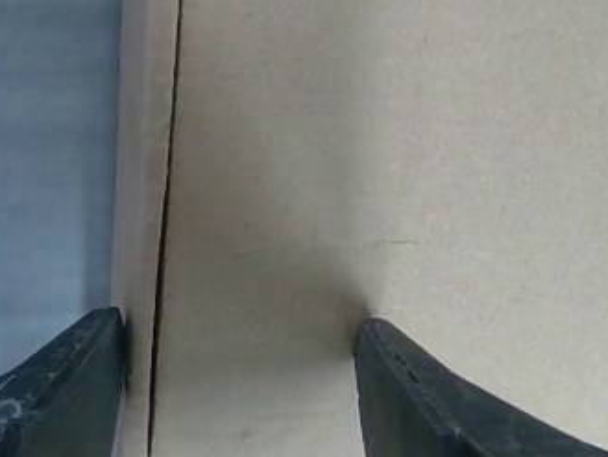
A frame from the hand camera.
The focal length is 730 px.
Prompt: Find the distance between the top panel near [483, 69] and the camera.
Response: Approximately 145 mm

Prompt: Find the distance between the point at [246, 21] and the camera.
Response: Approximately 132 mm

Prompt: Find the distance between the point at [21, 419] and the camera.
Response: Approximately 86 mm

Prompt: Find the distance between the point at [350, 328] and the camera.
Response: Approximately 152 mm

Prompt: Find the distance between the point at [159, 95] and the camera.
Response: Approximately 131 mm

Prompt: Find the distance between the point at [257, 234] and the camera.
Response: Approximately 142 mm

Prompt: How distant is the point at [533, 202] from the top panel near [483, 69]?
Response: Approximately 30 mm

